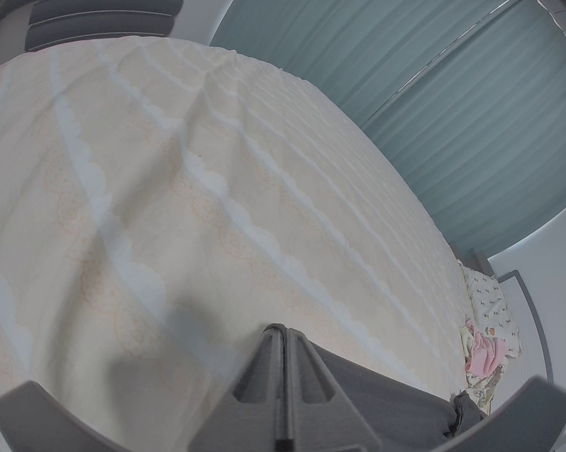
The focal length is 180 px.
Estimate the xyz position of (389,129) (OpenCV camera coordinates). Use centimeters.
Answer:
(78.9, -73.4, 116.0)

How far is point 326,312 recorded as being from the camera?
0.130 m

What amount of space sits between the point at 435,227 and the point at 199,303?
1224 mm

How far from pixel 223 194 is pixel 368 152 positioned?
2.254ft

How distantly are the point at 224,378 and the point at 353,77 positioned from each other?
1655 millimetres

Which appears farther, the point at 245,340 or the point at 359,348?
the point at 359,348

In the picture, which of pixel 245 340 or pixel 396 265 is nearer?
pixel 245 340

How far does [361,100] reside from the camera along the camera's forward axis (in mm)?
1149

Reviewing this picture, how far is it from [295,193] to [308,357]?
5.97 inches

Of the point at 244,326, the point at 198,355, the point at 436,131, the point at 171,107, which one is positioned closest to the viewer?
the point at 198,355

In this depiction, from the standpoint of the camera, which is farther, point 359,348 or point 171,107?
point 171,107

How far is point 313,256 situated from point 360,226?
0.397ft

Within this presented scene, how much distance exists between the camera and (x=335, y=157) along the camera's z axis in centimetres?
33.2

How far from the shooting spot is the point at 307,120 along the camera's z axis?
14.60 inches

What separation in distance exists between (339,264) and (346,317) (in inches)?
2.01

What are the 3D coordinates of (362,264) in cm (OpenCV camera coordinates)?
(9.0, 4.3, 19.4)

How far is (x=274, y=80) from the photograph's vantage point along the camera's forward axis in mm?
476

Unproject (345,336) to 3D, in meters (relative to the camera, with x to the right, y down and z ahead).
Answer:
(0.051, 0.089, 0.128)

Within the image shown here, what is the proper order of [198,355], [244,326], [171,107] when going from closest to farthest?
[198,355]
[244,326]
[171,107]

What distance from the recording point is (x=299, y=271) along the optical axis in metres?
0.137

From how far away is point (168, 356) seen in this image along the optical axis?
63 millimetres

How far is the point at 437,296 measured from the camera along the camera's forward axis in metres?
0.329

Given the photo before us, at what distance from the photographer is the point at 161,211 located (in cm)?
9.9
